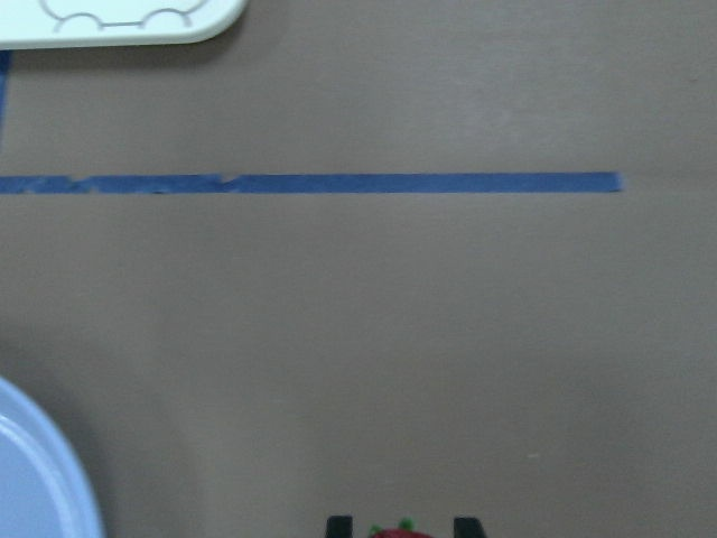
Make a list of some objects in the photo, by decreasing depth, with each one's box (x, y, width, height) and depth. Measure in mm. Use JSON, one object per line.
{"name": "blue tape strip", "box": [0, 50, 11, 78], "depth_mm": 292}
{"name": "blue tape strip", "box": [0, 173, 622, 21], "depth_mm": 250}
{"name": "blue plate", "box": [0, 378, 104, 160], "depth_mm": 242}

